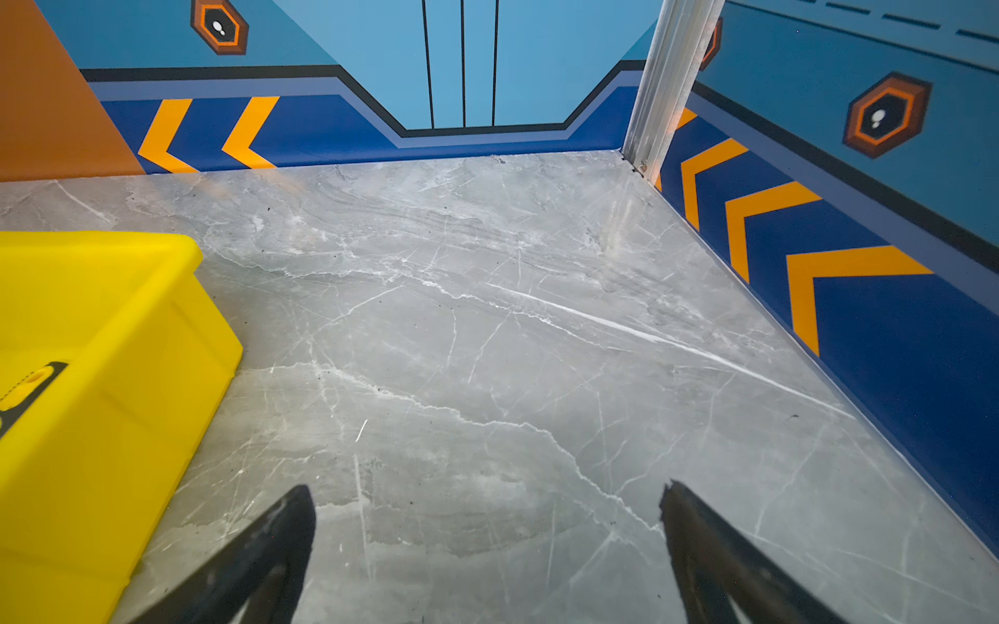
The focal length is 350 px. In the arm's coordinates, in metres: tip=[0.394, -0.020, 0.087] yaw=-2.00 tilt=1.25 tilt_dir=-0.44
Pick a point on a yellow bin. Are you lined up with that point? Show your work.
Yellow bin: at (123, 352)
Where the gripper would land if lowered straight down: (481, 566)
Gap right in the picture: about -0.135 m
Gap up in the picture: about 0.050 m
Picture right, in the arm's axes = (cos(yaw), sin(yaw)) = (cos(-2.00), sin(-2.00)) = (-0.416, -0.909)
Picture up, in the arm's axes = (-sin(yaw), cos(yaw)) = (0.909, -0.416)
Move = gap right * picture right + gap up * picture up = -0.135 * (-0.416, -0.909) + 0.050 * (0.909, -0.416) = (0.102, 0.102) m
Goal = tip + move = (0.394, -0.020) + (0.102, 0.102) = (0.496, 0.082) m
Distance to move = sqrt(0.102^2 + 0.102^2) = 0.144 m
Lined up (within 0.02 m)? 0.144 >= 0.02, so no
